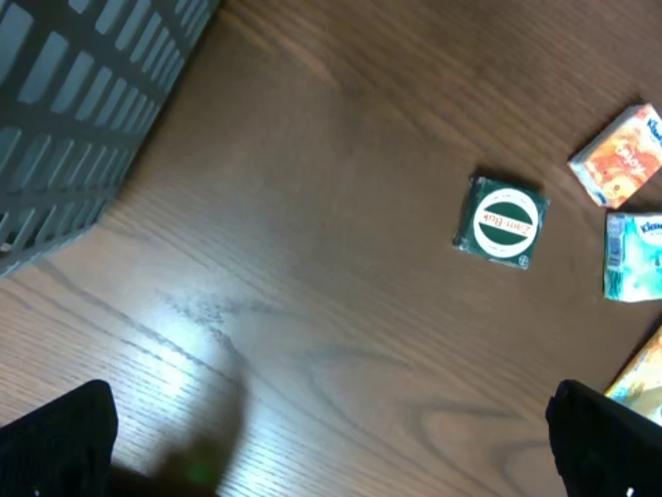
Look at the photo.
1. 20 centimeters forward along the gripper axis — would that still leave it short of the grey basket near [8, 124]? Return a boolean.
false
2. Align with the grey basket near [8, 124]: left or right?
Left, as far as I can tell.
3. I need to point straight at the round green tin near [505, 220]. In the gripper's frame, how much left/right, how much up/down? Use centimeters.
Move 14 centimeters to the right and 7 centimeters down.
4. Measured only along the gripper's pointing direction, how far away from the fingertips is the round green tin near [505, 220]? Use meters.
0.27 meters from the fingertips.
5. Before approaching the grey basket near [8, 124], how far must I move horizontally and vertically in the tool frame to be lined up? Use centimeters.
Aligning the claw with the grey basket near [8, 124] in the gripper frame takes 11 centimeters to the left and 4 centimeters up.
